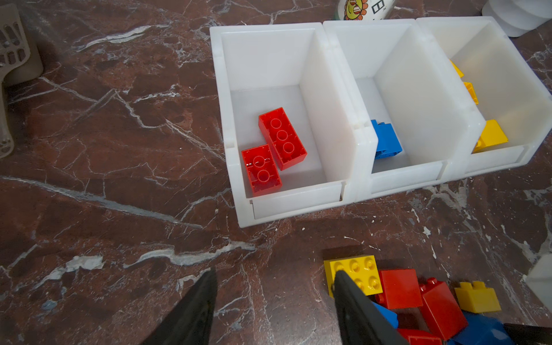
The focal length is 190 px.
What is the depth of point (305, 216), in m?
0.223
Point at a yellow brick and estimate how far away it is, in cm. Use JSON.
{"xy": [493, 137], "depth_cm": 24.8}
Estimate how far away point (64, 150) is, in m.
0.217
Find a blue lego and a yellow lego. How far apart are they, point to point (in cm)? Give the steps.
Blue lego: at (389, 147), depth ~ 24.3 cm
Yellow lego: at (478, 300), depth ~ 20.0 cm
Offset in the image plane ~ 16.5 cm
Depth offset = 24.3 - 20.0 = 4.3 cm
Total distance = sqrt(offset in the image plane**2 + depth offset**2) = sqrt(16.5**2 + 4.3**2) = 17.1 cm
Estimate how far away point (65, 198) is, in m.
0.201
